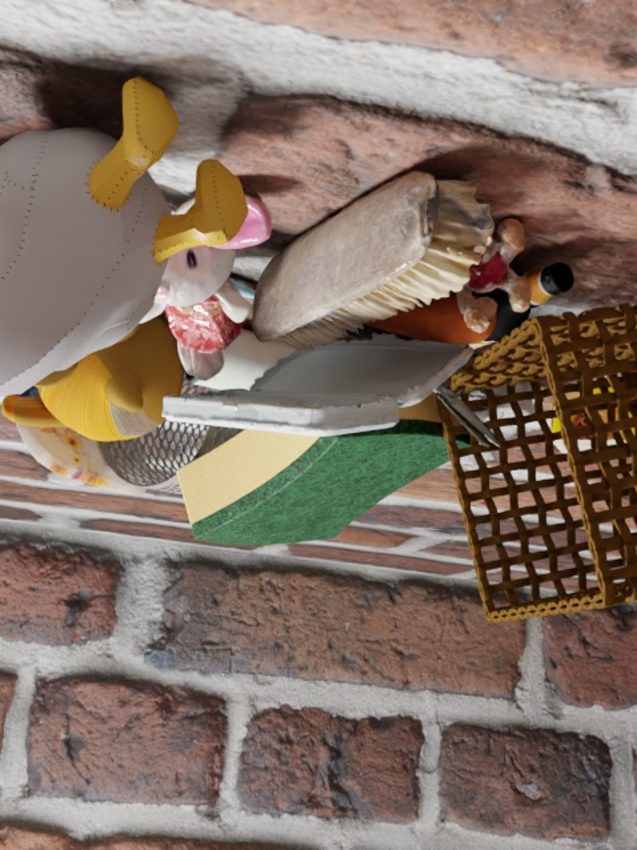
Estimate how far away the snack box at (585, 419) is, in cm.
132.2
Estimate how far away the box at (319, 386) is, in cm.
98.7
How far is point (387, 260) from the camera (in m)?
0.881
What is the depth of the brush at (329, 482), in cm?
120.5
